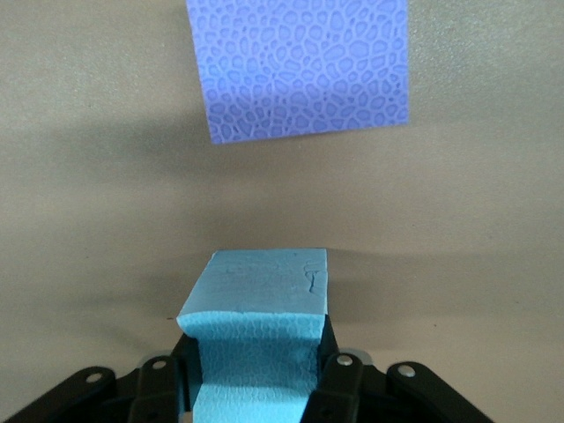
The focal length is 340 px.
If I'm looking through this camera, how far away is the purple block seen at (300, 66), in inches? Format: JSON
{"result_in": 3.6}
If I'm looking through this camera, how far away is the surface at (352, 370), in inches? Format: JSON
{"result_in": 4.4}
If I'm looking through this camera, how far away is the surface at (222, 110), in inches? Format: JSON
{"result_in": 3.9}
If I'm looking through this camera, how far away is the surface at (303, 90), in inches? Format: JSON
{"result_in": 3.7}
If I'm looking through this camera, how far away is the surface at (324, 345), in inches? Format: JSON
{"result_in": 5.2}
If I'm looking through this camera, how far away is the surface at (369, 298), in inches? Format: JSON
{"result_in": 7.1}
